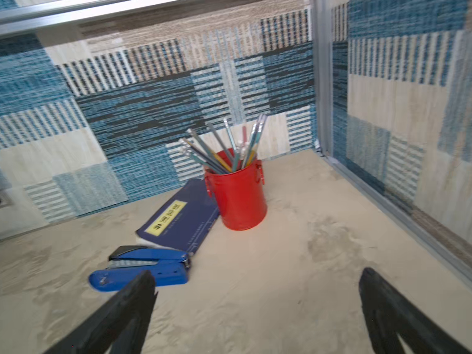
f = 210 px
**What's the camera depth reading for the red pencil cup located at x=240, y=198 in m?**
around 0.351 meters

**Give the distance from the end effector fingertips to the navy book located at x=180, y=221. Give it in m.**
around 0.355 meters

**My fingers vs the red pencil cup located at x=240, y=198: how far apart, left to right in m?**
left by 0.023 meters

